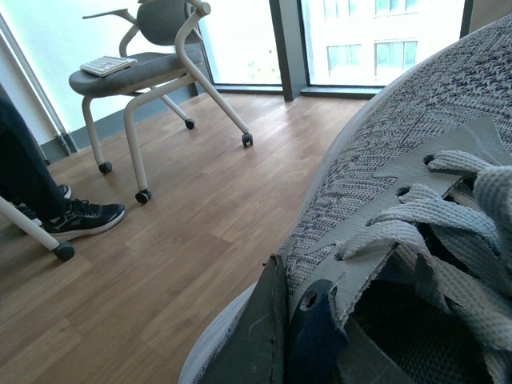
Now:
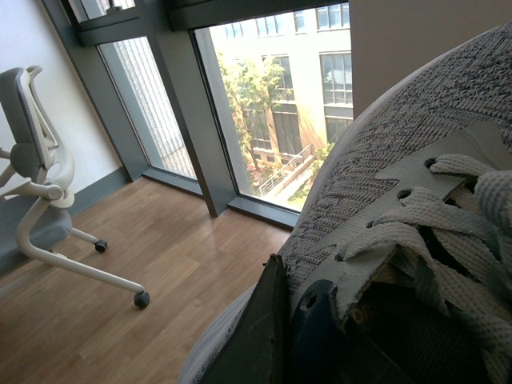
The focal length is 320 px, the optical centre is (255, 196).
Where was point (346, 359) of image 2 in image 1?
on the gripper
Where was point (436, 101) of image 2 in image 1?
moved
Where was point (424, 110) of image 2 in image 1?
moved
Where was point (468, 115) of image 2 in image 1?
moved
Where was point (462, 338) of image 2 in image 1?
on the gripper
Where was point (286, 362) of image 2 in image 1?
on the gripper
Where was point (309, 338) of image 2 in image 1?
on the gripper
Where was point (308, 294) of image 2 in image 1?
on the gripper
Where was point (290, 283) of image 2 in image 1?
on the gripper
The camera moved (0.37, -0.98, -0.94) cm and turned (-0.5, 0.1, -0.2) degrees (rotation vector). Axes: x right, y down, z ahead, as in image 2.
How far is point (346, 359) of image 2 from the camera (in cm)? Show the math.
In image 1: it moves with the camera, so can't triangulate
Depth ≈ 6.2 cm
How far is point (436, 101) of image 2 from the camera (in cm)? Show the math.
In image 1: it moved, so can't triangulate
Depth ≈ 10.6 cm
